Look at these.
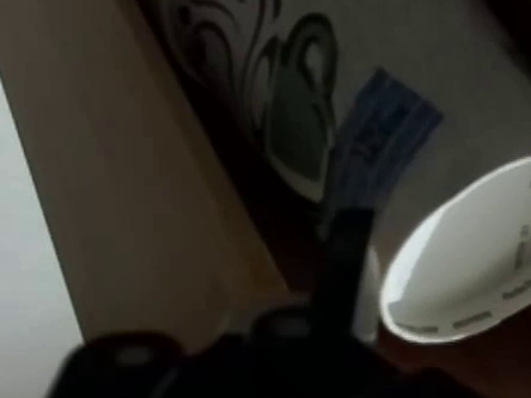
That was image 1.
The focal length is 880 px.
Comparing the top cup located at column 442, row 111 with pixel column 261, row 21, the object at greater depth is pixel column 261, row 21.
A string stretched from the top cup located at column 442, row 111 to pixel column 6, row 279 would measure 0.638 m.
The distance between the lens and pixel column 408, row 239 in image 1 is 0.175 m.
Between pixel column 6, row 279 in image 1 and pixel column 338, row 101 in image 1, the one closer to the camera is pixel column 338, row 101 in image 1.
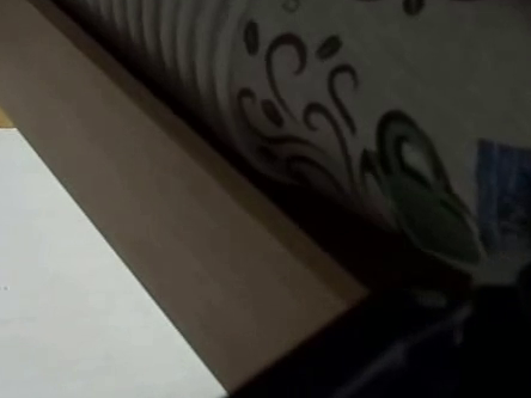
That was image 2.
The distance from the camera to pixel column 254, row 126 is 0.222 m.
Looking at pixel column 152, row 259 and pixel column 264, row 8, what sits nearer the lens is pixel column 264, row 8.
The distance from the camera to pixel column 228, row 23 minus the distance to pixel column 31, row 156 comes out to -0.367 m.
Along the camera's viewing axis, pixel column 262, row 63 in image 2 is 0.214 m out.
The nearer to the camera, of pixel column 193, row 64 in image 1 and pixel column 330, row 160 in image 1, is pixel column 330, row 160 in image 1.
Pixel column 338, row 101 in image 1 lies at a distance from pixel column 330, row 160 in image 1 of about 0.013 m.
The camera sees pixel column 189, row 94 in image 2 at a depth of 0.243 m.
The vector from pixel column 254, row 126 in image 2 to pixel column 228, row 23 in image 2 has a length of 0.026 m.
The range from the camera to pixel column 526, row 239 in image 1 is 0.202 m.
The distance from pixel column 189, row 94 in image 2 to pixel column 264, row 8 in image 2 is 0.039 m.
